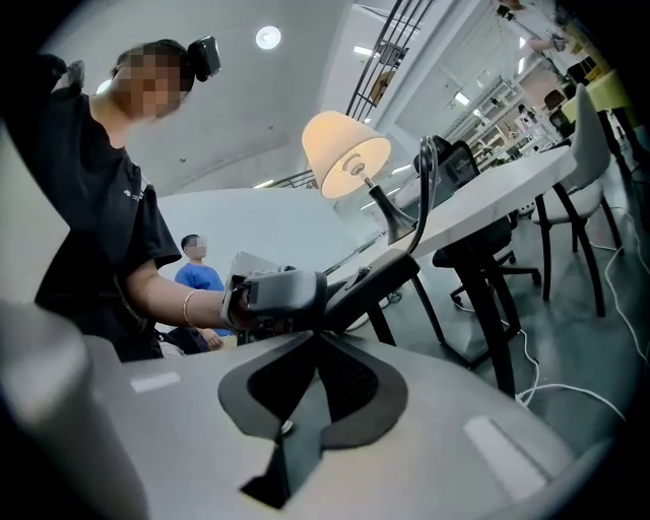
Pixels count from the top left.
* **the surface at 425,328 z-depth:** 99 cm
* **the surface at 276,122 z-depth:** 361 cm
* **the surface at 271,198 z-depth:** 234 cm
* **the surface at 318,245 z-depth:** 227 cm
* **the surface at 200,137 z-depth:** 282 cm
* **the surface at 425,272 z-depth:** 188 cm
